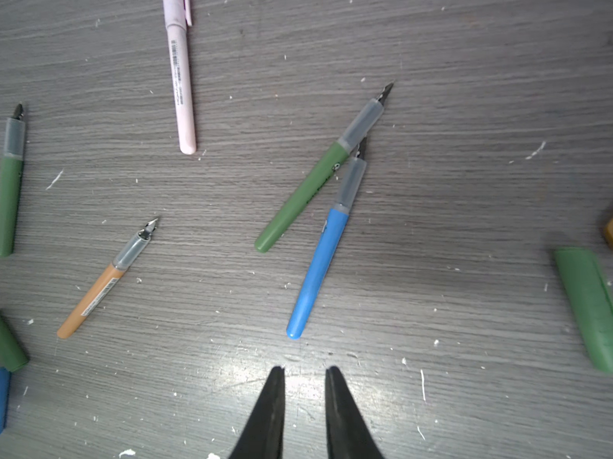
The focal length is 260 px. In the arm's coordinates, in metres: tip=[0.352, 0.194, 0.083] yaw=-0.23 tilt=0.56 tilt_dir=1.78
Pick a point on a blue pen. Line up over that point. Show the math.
Blue pen: at (322, 258)
Going straight down, the gripper lands at: (339, 322)
Gap right in the image ~ -0.009 m
Gap up in the image ~ 0.038 m
Image right, in the arm's axes = (cos(yaw), sin(yaw)) = (cos(-0.23), sin(-0.23)) = (0.974, -0.228)
Image up, in the arm's axes = (-sin(yaw), cos(yaw)) = (0.228, 0.974)
Move = gap right * image right + gap up * image up = -0.009 * (0.974, -0.228) + 0.038 * (0.228, 0.974) = (0.000, 0.039) m
Target = tip + move = (0.352, 0.194) + (0.000, 0.039) = (0.352, 0.233) m
Distance to move = sqrt(0.000**2 + 0.039**2) = 0.039 m
Lined up before moving (within 0.02 m)? 0.039 >= 0.02, so no
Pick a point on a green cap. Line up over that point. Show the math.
Green cap: at (592, 309)
Going straight down, the gripper lands at: (339, 322)
Gap right in the image ~ 0.123 m
Gap up in the image ~ 0.018 m
Image right, in the arm's axes = (cos(yaw), sin(yaw)) = (cos(-0.23), sin(-0.23)) = (0.974, -0.228)
Image up, in the arm's axes = (-sin(yaw), cos(yaw)) = (0.228, 0.974)
Move = gap right * image right + gap up * image up = 0.123 * (0.974, -0.228) + 0.018 * (0.228, 0.974) = (0.124, -0.011) m
Target = tip + move = (0.352, 0.194) + (0.124, -0.011) = (0.476, 0.183) m
Distance to move = sqrt(0.124**2 + (-0.011)**2) = 0.124 m
Lined up before moving (within 0.02 m)? 0.124 >= 0.02, so no
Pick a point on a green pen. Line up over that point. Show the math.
Green pen: at (313, 186)
Going straight down, the gripper lands at: (339, 322)
Gap right in the image ~ -0.014 m
Gap up in the image ~ 0.079 m
Image right, in the arm's axes = (cos(yaw), sin(yaw)) = (cos(-0.23), sin(-0.23)) = (0.974, -0.228)
Image up, in the arm's axes = (-sin(yaw), cos(yaw)) = (0.228, 0.974)
Move = gap right * image right + gap up * image up = -0.014 * (0.974, -0.228) + 0.079 * (0.228, 0.974) = (0.004, 0.080) m
Target = tip + move = (0.352, 0.194) + (0.004, 0.080) = (0.356, 0.274) m
Distance to move = sqrt(0.004**2 + 0.080**2) = 0.080 m
Lined up before moving (within 0.02 m)? 0.080 >= 0.02, so no
